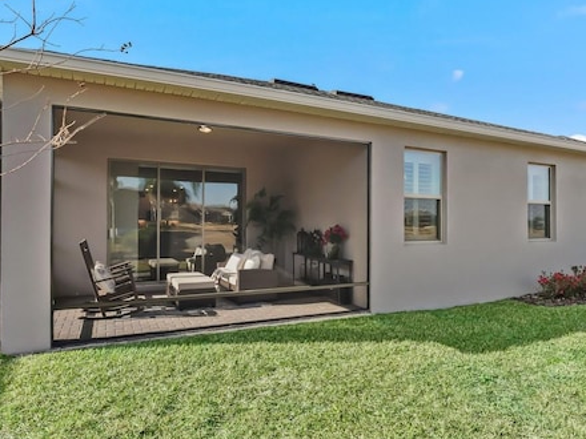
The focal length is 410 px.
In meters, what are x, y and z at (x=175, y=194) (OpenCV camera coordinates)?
(-2.71, -0.57, 9.54)

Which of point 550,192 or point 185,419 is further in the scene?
point 550,192

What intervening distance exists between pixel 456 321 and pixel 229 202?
6032 mm

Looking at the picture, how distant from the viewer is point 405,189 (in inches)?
274

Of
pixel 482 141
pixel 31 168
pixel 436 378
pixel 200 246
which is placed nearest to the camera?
pixel 436 378

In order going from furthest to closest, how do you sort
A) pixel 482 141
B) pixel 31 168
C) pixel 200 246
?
pixel 200 246 → pixel 482 141 → pixel 31 168

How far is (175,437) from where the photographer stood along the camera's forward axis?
2948 mm

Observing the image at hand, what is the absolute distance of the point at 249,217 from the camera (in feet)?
33.2

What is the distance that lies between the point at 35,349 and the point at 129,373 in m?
1.46

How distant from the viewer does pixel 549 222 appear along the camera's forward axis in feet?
28.4

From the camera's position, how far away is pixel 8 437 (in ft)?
9.79

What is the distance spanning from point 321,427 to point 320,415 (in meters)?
0.17

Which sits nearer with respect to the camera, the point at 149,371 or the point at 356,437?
the point at 356,437

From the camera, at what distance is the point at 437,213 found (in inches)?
289

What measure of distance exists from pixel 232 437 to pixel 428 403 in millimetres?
1645

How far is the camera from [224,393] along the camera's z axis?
3.63 m

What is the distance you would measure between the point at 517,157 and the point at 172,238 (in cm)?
768

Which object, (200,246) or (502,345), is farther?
(200,246)

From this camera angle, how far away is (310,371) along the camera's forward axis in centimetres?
410

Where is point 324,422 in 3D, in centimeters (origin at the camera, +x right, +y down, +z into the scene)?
(25, 156, 312)

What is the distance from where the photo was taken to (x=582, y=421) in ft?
10.2

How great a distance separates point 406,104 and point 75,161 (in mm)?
7454

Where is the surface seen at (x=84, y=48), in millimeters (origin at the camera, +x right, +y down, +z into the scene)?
(-1269, -1047, 2546)
